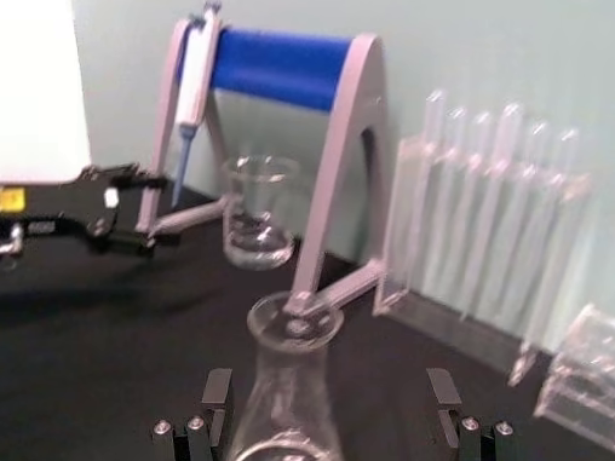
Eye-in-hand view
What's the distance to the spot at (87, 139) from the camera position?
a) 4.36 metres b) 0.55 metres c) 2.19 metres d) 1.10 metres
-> d) 1.10 metres
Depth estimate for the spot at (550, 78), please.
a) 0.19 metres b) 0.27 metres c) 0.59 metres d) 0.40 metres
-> d) 0.40 metres
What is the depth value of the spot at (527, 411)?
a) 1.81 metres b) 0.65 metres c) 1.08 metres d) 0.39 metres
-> d) 0.39 metres
